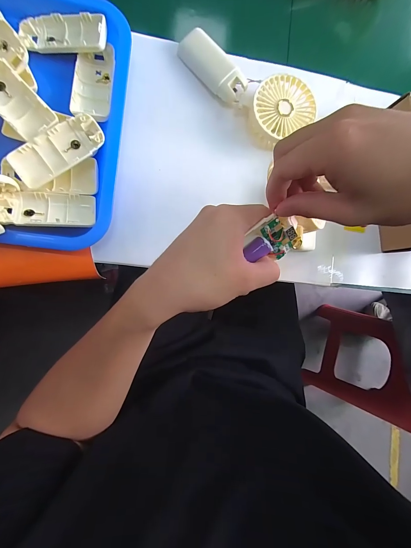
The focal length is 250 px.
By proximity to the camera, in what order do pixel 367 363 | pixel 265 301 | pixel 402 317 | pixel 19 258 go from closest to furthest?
pixel 19 258
pixel 265 301
pixel 402 317
pixel 367 363

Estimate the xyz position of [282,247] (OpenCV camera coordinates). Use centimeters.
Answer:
(7.3, -2.5, 24.1)

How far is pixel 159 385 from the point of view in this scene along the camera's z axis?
377 millimetres

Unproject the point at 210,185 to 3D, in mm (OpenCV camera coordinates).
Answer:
(7, -126, 364)

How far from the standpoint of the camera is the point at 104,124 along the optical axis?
0.308 m

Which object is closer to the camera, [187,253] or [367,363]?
[187,253]

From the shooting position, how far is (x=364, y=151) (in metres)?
0.146

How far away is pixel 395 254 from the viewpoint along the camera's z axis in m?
0.394

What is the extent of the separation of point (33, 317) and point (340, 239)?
4.335 ft

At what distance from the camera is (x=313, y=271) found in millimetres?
377

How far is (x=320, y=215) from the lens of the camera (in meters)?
0.190

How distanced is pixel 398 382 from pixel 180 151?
2.717ft

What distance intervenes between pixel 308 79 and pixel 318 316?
3.024ft

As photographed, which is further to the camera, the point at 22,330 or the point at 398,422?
the point at 22,330

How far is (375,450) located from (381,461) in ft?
0.138

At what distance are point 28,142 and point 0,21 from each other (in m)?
0.132

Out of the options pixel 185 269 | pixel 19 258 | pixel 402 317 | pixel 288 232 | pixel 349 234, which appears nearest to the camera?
pixel 185 269

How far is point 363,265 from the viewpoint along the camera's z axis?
391 millimetres

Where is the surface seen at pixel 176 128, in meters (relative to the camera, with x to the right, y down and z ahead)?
(-0.040, -0.197, 0.342)

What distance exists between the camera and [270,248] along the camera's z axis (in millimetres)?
238

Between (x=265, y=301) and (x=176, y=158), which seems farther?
(x=265, y=301)

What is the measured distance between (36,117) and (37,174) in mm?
65

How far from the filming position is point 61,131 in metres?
0.297
